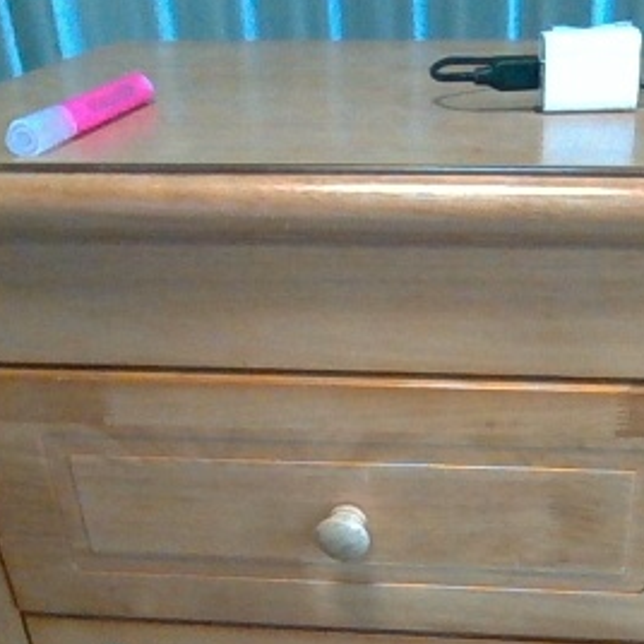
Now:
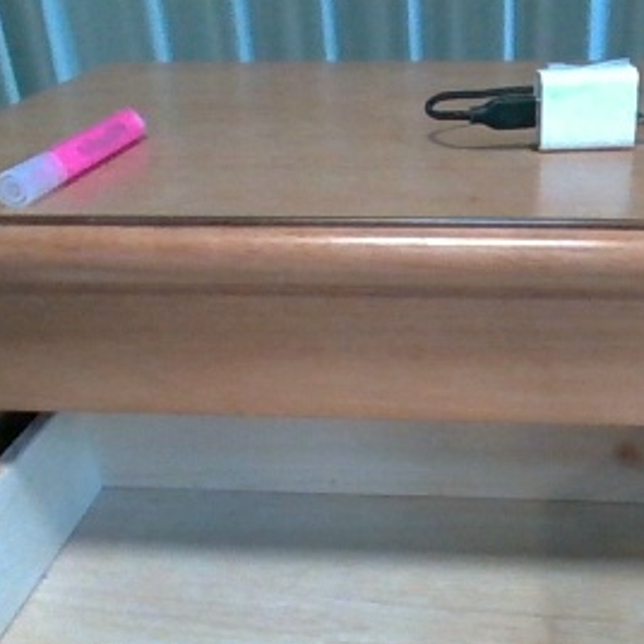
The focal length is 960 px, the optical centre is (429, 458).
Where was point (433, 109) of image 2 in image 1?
[438, 72]
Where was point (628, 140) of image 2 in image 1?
[631, 103]
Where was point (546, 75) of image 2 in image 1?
[550, 36]
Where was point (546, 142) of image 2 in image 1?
[550, 104]
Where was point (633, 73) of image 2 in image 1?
[636, 35]
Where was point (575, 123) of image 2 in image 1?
[578, 83]
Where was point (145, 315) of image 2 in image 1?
[152, 266]
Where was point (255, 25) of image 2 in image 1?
[261, 18]
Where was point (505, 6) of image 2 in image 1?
[509, 0]
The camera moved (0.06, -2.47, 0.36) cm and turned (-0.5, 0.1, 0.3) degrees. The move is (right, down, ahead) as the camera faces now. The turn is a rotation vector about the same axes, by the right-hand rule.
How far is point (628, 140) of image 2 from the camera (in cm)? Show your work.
Same point in image 1: (631, 103)
Lens distortion: small
Without the rotation = (631, 103) rotated by (0.5, -0.1, -0.3) degrees = (628, 93)
Parallax in y = 93 - 140 = -47 px
Pixels from centre = 93 - 458 = -365 px
Depth = (focal length × move down - pixels from centre × move ahead) / parallax = (960 × (-2.47) - (-365) × 0.36) / (-47) = (-2371.2 - (-131.4)) / (-47) = -2239.8 / (-47) = 47.7 cm
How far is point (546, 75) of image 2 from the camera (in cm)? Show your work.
Same point in image 1: (550, 36)
Lens distortion: small
Without the rotation = (550, 36) rotated by (0.5, -0.1, -0.3) degrees = (547, 25)
Parallax in y = 25 - 75 = -50 px
Pixels from centre = 25 - 458 = -433 px
Depth = (focal length × move down - pixels from centre × move ahead) / parallax = (960 × (-2.47) - (-433) × 0.36) / (-50) = (-2371.2 - (-155.88)) / (-50) = -2215.32 / (-50) = 44.3 cm
